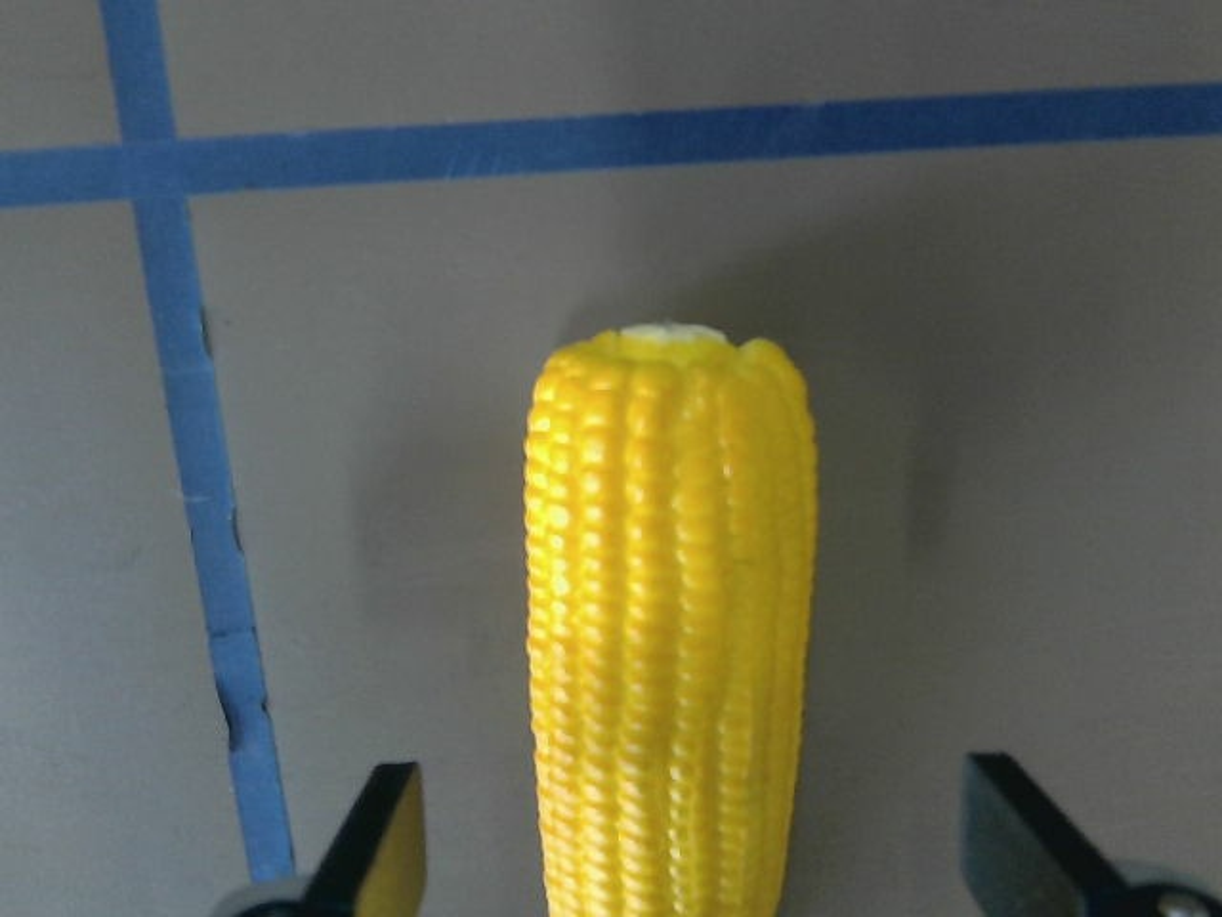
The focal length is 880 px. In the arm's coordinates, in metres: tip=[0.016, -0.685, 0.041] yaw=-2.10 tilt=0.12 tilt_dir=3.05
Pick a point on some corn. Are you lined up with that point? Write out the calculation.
Corn: pixel (669, 434)
Going straight down, the gripper lands at: (684, 778)
Offset right in the image ≈ -0.003 m
Offset up in the image ≈ 0.065 m
Image right, in the arm's axes = (cos(yaw), sin(yaw)) = (cos(-2.10), sin(-2.10)) = (-0.505, -0.863)
Image up, in the arm's axes = (-sin(yaw), cos(yaw)) = (0.863, -0.505)
Move = offset right × image right + offset up × image up = -0.003 × (-0.505, -0.863) + 0.065 × (0.863, -0.505) = (0.058, -0.030) m
Goal = tip + move = (0.016, -0.685) + (0.058, -0.030) = (0.074, -0.715) m
Distance to move = √(0.058² + (-0.030)²) = 0.065 m
Lined up (within 0.02 m)? 0.065 ≥ 0.02, so no
